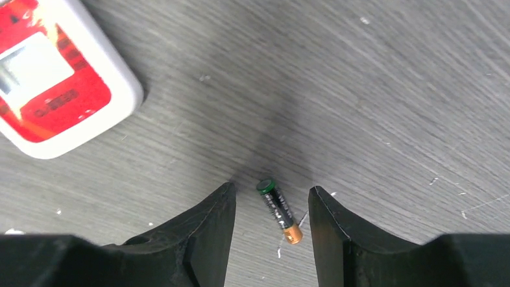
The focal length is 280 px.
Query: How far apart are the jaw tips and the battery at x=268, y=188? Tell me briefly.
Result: Roughly 0.4cm.
